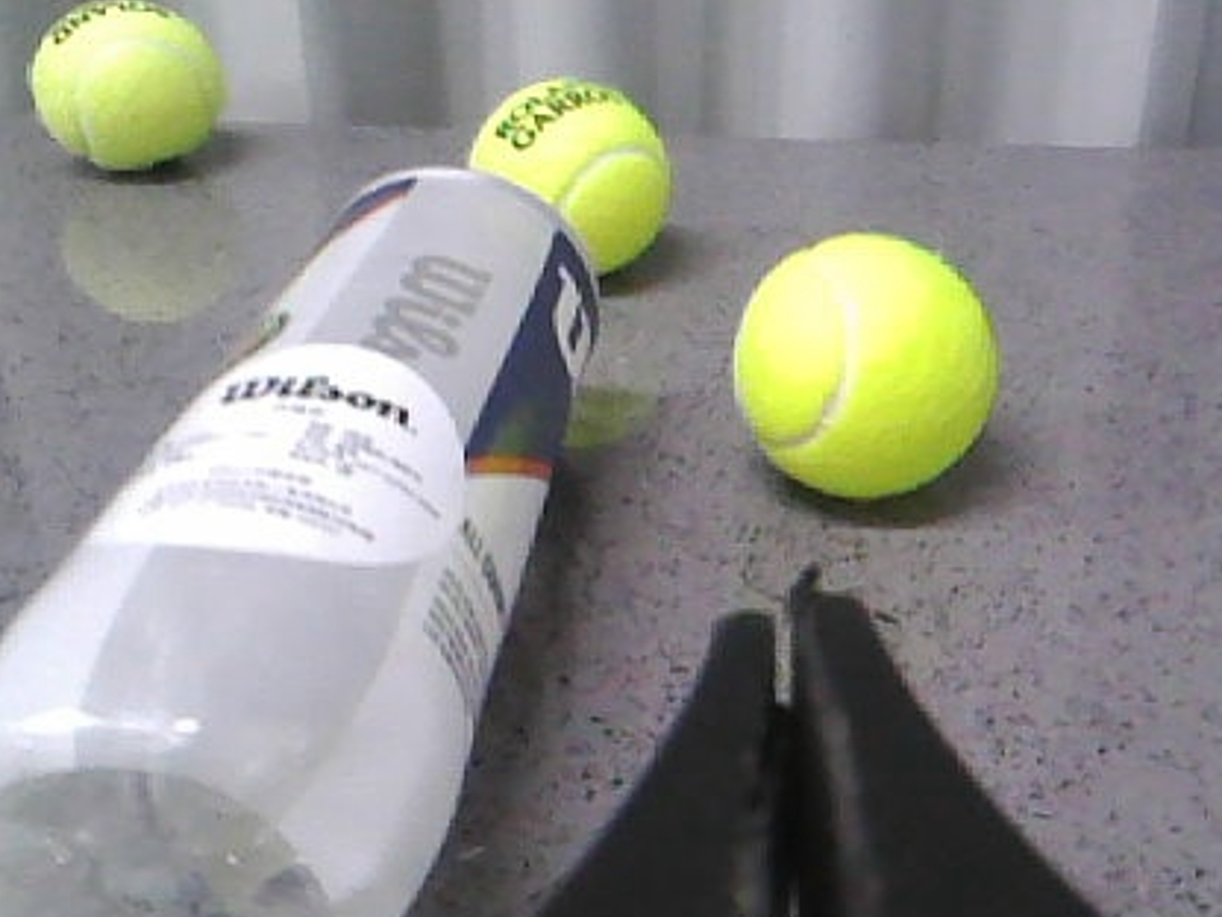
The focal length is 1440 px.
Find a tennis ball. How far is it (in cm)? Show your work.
Pixel: (865, 336)
Endpoints: (866, 233), (866, 498)
Span in pixels = 498 - 233 = 265 px
True span ≈ 6.7 cm
Depth = focal length × true span / span in pixels = 1440 × 6.7 / 265 = 36.4 cm
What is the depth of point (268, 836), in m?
0.201
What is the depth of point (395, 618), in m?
0.230
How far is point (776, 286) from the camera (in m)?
0.364
